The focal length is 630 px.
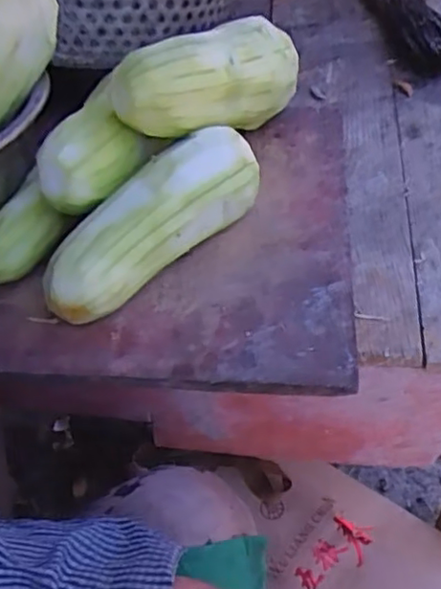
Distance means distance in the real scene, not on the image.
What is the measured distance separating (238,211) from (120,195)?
0.11m

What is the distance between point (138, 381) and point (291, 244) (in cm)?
18.5

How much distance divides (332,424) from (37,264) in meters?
0.28

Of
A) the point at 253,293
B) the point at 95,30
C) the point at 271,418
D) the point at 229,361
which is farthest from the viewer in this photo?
the point at 95,30

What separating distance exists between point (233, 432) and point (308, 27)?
61.5cm

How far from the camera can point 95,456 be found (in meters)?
1.01

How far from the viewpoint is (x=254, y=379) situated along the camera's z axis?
432 mm

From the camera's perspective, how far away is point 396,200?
59.7 centimetres

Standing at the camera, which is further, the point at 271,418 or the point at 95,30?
the point at 95,30

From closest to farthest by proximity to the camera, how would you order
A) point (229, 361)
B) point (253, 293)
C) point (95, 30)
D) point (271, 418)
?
point (229, 361) < point (253, 293) < point (271, 418) < point (95, 30)

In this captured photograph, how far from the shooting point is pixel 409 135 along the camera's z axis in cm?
68.8

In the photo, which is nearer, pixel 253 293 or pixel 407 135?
pixel 253 293

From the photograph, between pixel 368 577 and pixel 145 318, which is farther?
pixel 368 577

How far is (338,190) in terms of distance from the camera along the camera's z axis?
0.60 m

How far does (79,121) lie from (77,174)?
0.179ft

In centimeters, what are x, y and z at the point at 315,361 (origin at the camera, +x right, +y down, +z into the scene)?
(6.7, 4.8, 43.9)

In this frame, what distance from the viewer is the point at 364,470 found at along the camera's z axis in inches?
36.55

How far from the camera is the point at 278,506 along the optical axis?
27.67 inches

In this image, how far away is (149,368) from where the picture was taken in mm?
439

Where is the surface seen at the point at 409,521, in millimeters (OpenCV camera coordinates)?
(223, 267, 710)

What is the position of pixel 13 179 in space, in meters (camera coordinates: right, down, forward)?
(-0.167, -0.092, 0.537)

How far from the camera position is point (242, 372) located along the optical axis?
435 mm

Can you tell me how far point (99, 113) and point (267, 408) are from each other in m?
0.28
